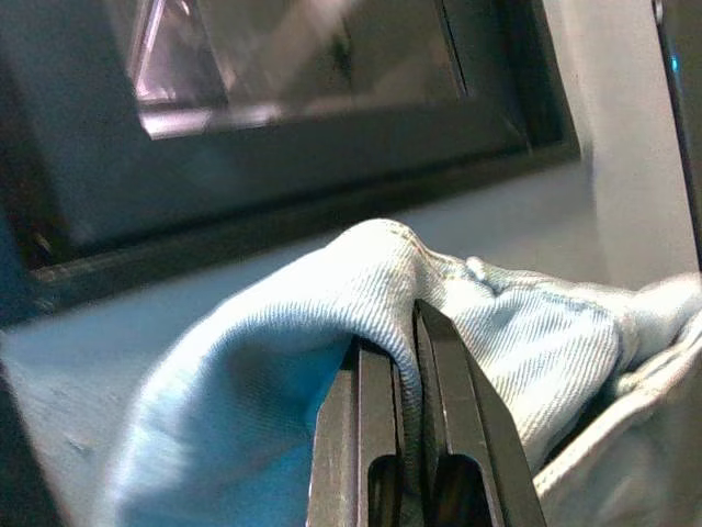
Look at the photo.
(1) please estimate depth for the spot at pixel (x=441, y=455)
Use cm.
Solution: Approx. 6.8 centimetres.
(2) camera to the spot at pixel (x=635, y=382) distance pls
Use cm.
Solution: Approx. 10.7 centimetres.
(3) Do you think the spot at pixel (x=462, y=416) or the spot at pixel (x=380, y=260) is closer to the camera?
Solution: The spot at pixel (x=462, y=416).
(4) How far back from the lens is the spot at pixel (x=358, y=436) (cm)?
Solution: Approx. 6.9 centimetres.
